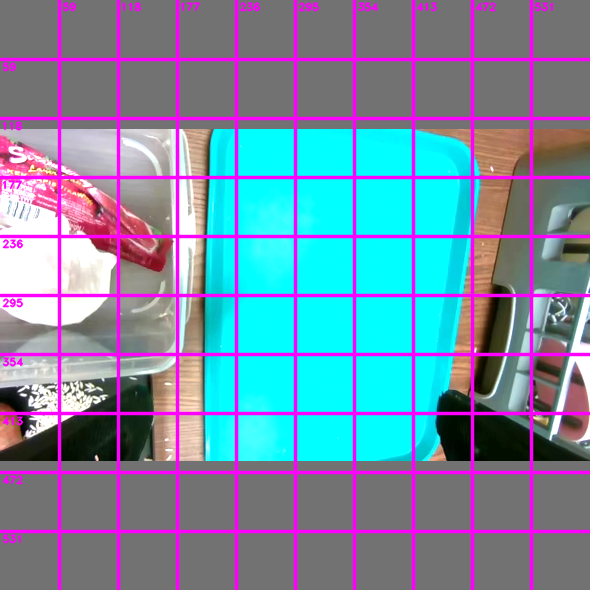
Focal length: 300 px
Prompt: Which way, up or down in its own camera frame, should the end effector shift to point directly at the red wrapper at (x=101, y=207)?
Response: up

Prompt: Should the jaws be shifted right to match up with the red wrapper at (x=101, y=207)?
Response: no

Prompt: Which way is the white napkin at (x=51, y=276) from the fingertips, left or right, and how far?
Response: left 0.176 meters

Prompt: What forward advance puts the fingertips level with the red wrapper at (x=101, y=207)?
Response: around 0.165 meters

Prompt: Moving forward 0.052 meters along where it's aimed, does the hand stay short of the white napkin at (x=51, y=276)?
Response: yes

